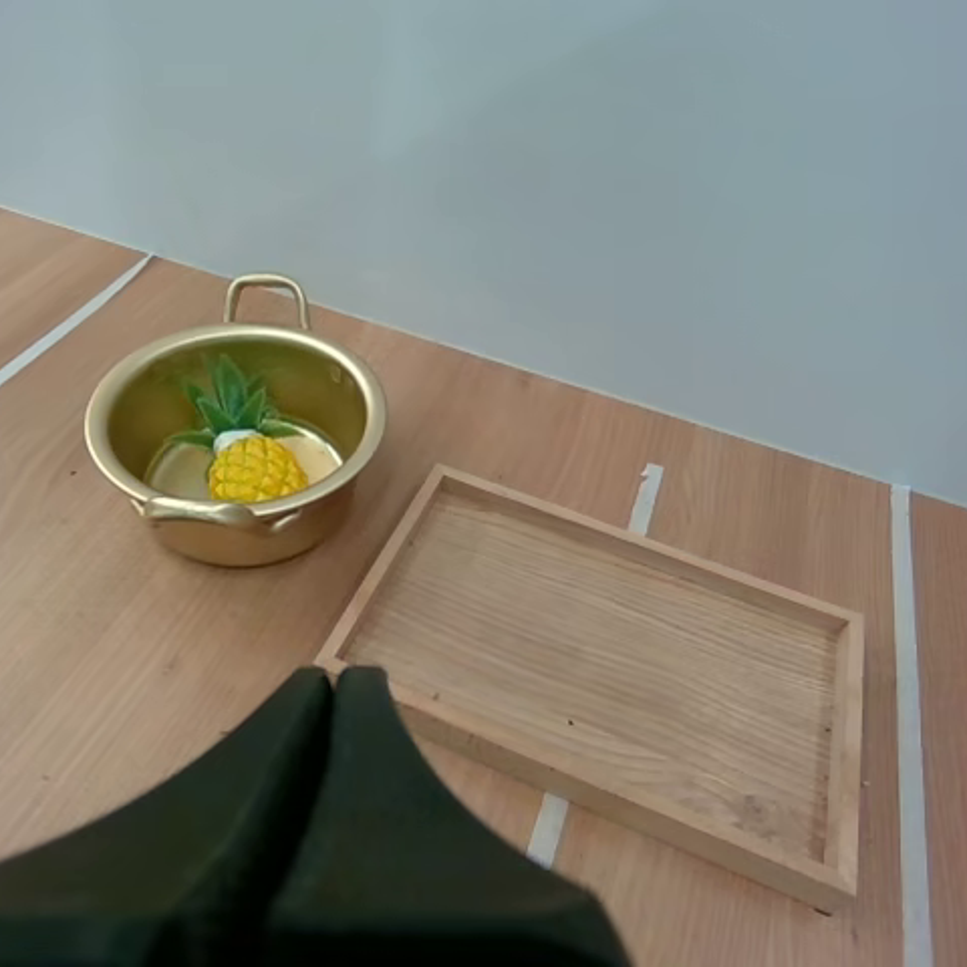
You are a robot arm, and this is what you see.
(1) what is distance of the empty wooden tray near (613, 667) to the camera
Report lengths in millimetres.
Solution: 413 millimetres.
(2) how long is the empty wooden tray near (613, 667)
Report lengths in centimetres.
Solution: 26.0 centimetres.
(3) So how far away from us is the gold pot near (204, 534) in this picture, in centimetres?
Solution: 41.3 centimetres.
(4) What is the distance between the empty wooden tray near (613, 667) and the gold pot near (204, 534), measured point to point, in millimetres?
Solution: 228 millimetres.
